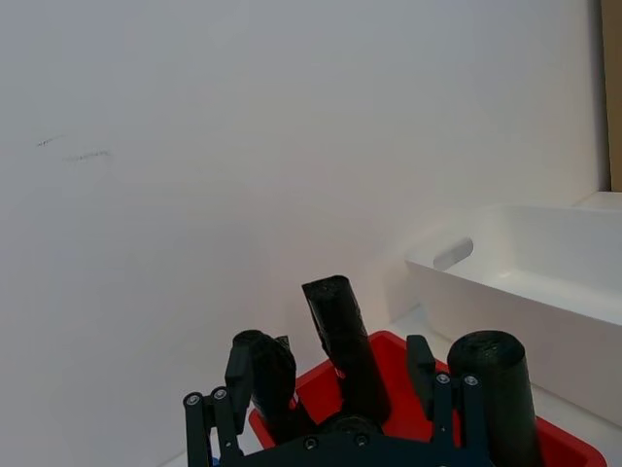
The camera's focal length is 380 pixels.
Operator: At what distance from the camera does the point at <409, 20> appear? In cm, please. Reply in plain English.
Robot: Around 52.4 centimetres.
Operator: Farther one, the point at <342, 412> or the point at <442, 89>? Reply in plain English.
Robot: The point at <442, 89> is the farther one.
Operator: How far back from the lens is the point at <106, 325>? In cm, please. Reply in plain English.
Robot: 39.3 centimetres.
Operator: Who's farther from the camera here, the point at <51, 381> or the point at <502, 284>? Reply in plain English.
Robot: The point at <502, 284> is further away.
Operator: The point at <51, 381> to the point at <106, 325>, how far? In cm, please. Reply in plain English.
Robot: Close to 7.0 centimetres.
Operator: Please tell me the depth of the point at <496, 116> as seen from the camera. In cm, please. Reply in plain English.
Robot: Maybe 61.9 centimetres.
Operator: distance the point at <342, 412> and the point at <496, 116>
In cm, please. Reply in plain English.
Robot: roughly 51.0 centimetres
